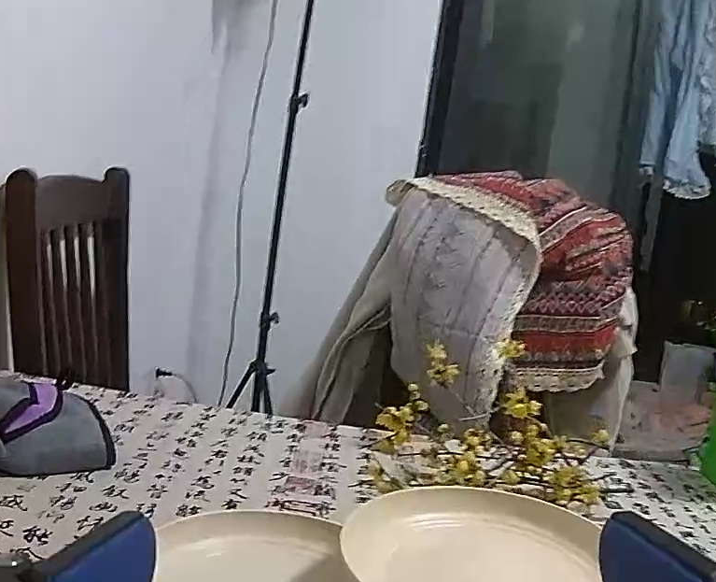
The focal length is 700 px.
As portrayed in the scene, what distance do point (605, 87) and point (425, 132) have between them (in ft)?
2.108

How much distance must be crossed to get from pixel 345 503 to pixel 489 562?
17.1 centimetres

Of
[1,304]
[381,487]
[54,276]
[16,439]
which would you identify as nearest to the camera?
[16,439]

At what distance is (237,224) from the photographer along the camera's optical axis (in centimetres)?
189.4

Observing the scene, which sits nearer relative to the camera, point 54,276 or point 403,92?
point 54,276

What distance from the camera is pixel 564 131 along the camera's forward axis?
2.145 meters

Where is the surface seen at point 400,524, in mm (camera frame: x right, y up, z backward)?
(29, -165, -478)

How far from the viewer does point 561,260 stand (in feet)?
3.993

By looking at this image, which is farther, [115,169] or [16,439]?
[115,169]

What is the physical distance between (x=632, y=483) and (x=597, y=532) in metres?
0.286

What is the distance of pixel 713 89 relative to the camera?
8.338ft

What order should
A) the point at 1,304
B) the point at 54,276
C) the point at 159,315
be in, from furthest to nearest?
the point at 159,315 > the point at 54,276 > the point at 1,304

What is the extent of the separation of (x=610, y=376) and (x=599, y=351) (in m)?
0.120

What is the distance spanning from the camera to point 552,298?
1219mm

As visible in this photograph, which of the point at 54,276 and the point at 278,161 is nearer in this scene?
the point at 54,276

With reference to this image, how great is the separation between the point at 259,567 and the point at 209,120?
5.257ft

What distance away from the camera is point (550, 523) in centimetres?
48.8

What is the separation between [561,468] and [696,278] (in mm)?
3195

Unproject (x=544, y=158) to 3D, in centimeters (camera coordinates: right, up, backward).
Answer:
(59.3, 43.0, -216.0)

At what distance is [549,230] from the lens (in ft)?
3.941

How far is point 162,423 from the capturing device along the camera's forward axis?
2.298 feet

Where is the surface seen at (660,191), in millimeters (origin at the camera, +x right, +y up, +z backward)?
(1239, 425, -2676)

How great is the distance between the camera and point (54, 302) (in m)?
0.979
